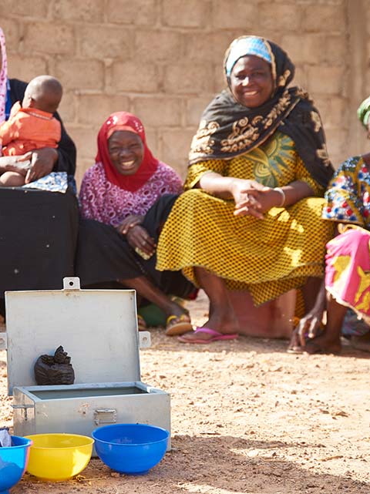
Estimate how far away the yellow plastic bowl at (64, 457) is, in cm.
286.3
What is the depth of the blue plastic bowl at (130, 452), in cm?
298.6
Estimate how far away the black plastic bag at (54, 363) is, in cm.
342.2
